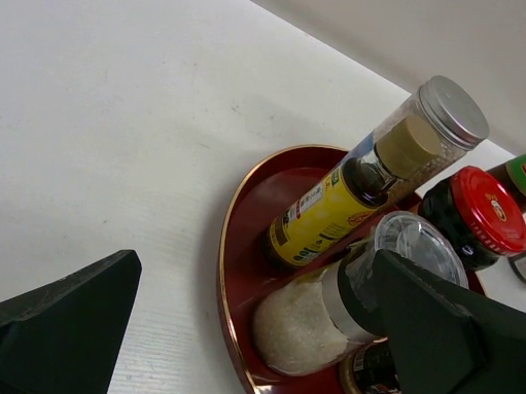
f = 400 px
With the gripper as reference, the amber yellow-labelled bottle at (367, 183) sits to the right.
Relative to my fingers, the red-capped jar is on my right.
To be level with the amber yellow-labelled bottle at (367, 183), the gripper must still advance 8.4 cm.
